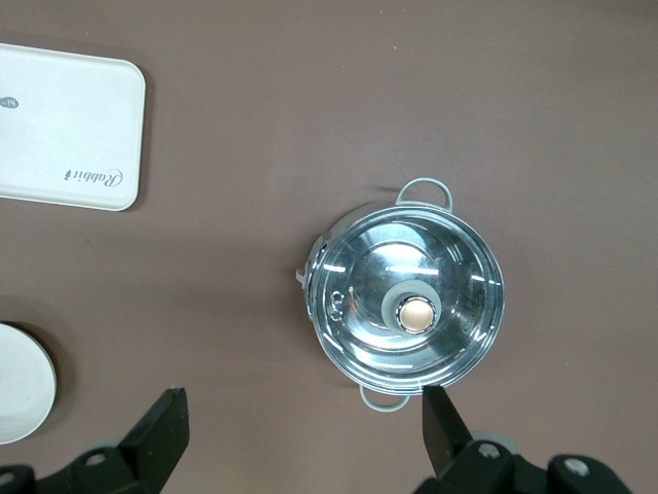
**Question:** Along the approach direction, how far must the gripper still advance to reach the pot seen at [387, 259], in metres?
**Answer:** Around 0.427m

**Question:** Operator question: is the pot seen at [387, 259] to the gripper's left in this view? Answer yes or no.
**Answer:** No

